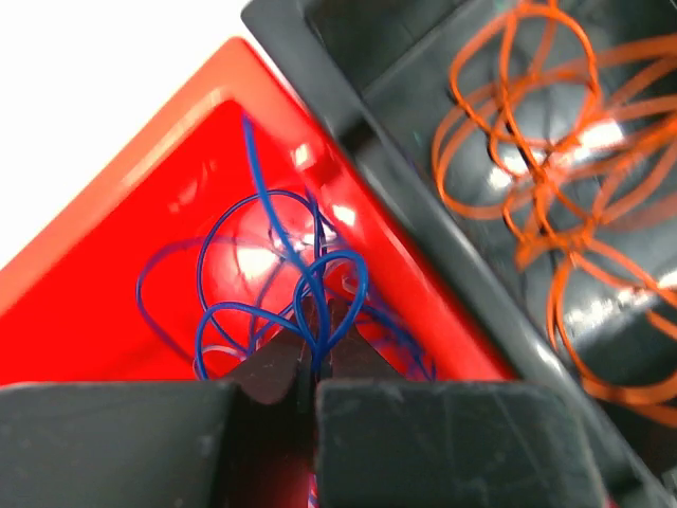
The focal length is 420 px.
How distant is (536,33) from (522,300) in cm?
9.0

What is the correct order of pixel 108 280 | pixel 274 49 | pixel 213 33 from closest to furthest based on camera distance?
1. pixel 274 49
2. pixel 108 280
3. pixel 213 33

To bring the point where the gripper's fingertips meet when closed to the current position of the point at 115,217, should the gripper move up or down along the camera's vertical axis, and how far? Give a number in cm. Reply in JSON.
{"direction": "up", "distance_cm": 2.6}

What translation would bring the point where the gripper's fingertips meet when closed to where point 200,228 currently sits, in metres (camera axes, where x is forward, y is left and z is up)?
(0.008, 0.048, 0.028)

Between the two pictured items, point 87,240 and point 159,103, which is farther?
point 159,103

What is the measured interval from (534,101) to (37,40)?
7.93 inches

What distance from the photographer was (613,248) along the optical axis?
143 mm

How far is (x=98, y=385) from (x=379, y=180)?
0.199ft

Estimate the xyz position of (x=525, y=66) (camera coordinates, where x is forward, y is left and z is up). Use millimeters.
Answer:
(135, -61, 64)

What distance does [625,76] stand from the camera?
0.429 feet

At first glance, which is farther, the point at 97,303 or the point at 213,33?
the point at 213,33

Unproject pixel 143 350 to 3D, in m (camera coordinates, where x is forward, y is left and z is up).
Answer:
(0.160, 0.077, -0.035)

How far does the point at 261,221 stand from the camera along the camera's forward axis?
0.522 ft

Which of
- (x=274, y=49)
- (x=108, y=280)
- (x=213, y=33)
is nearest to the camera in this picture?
(x=274, y=49)

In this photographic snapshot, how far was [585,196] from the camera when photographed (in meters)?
0.14

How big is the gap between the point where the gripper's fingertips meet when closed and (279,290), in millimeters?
24

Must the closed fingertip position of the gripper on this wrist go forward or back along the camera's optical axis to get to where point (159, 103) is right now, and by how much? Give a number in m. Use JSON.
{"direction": "forward", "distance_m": 0.020}

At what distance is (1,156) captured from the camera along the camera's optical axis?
0.613 ft

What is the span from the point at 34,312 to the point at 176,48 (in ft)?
0.37

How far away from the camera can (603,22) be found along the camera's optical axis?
128 mm

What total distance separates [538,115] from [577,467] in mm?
135

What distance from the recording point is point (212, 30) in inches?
6.32

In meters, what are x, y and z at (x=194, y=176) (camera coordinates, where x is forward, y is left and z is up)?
(0.109, 0.039, 0.022)

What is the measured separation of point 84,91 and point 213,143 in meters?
0.12

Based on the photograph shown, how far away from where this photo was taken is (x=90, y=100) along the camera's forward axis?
175 millimetres

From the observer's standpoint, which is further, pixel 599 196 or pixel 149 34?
pixel 149 34

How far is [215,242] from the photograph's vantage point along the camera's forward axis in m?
0.16
